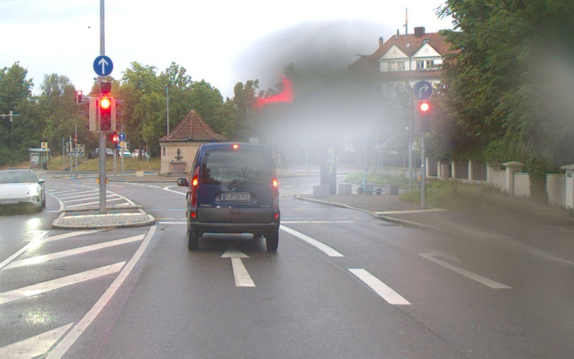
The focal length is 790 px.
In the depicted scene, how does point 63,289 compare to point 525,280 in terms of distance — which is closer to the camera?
point 63,289

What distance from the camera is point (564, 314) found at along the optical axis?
8.37m

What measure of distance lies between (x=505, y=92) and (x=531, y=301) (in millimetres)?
11370

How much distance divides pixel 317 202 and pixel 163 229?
13026 mm

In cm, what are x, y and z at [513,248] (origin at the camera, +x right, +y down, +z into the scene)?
(403, 116, 1428)

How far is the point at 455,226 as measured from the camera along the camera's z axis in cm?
1826

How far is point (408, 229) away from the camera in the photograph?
18323mm

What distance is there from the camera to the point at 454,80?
83.6ft

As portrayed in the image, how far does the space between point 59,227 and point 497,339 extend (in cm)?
1341

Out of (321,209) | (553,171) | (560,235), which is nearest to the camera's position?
(560,235)

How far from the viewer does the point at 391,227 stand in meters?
18.9

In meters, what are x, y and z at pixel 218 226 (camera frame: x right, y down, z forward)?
(-1.15, 0.76, 13.21)

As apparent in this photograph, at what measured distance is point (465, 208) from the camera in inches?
910

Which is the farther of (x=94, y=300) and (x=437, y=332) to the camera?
(x=94, y=300)

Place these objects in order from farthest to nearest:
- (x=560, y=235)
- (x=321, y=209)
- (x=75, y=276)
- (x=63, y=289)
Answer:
(x=321, y=209)
(x=560, y=235)
(x=75, y=276)
(x=63, y=289)

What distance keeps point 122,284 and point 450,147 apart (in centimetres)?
4713

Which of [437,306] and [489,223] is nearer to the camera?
[437,306]

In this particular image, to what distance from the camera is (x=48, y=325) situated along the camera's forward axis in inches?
294

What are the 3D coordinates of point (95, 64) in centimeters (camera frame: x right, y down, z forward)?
(-548, -314, 2225)

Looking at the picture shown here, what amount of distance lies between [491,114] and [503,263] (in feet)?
41.6

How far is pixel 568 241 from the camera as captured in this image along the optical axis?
48.5 ft

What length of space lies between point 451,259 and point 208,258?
3928 mm

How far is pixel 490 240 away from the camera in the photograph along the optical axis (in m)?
15.4
